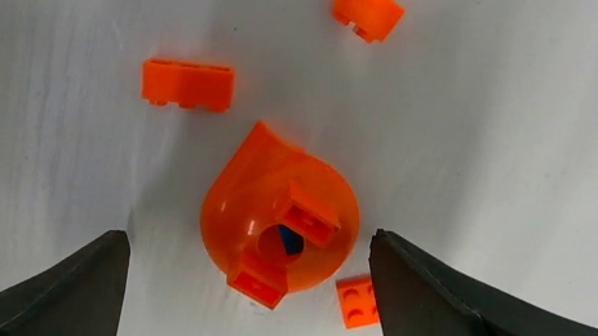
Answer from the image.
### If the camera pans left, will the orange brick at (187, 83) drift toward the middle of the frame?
yes

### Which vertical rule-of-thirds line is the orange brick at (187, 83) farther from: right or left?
right

